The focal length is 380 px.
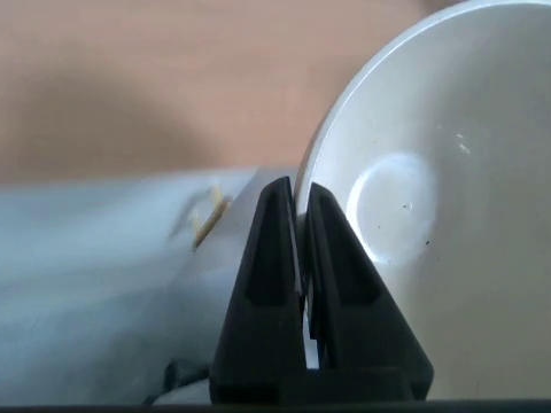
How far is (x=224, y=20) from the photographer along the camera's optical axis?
1.019 feet

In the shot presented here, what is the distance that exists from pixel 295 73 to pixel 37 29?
0.645 ft

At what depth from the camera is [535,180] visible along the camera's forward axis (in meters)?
0.13

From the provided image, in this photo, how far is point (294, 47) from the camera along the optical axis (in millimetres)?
335

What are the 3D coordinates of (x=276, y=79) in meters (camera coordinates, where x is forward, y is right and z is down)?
(0.324, 0.001, -0.109)

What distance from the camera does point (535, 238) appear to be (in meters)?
0.13

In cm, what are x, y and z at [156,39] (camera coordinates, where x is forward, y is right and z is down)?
(28.1, -9.0, -12.6)

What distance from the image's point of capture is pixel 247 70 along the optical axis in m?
0.31

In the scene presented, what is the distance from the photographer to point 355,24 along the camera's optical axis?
0.39 meters

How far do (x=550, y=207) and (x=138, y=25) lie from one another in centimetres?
27.7

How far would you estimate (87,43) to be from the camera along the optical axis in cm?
26.0

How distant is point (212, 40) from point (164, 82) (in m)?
0.06

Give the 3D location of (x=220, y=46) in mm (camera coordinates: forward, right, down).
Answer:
(306, -45, -131)

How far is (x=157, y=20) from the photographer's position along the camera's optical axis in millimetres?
278

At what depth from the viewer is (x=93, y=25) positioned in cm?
26.3
